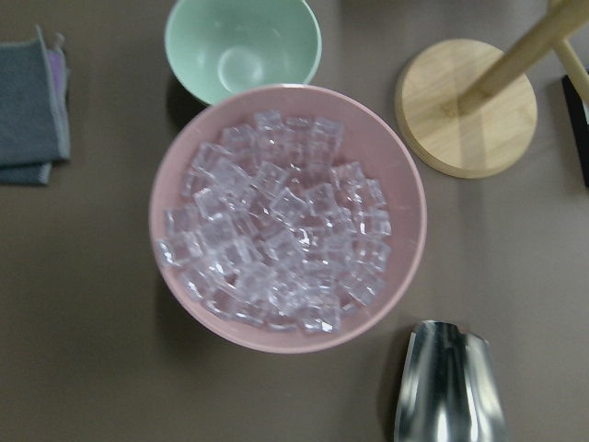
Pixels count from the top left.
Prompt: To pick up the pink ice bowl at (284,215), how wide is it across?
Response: I'd say 20.8 centimeters.

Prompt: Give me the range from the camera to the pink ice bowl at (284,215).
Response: 35.8 centimeters from the camera.

